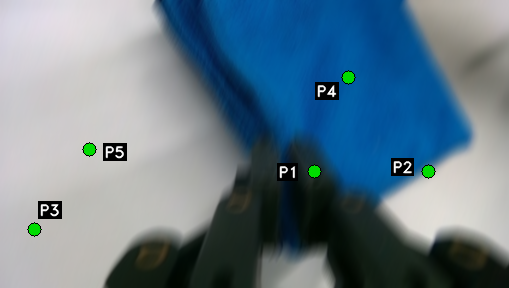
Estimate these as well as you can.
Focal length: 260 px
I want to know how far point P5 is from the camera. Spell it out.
Twelve centimetres.

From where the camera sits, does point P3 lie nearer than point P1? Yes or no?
No.

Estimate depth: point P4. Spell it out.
Fifteen centimetres.

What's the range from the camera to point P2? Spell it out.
Seventeen centimetres.

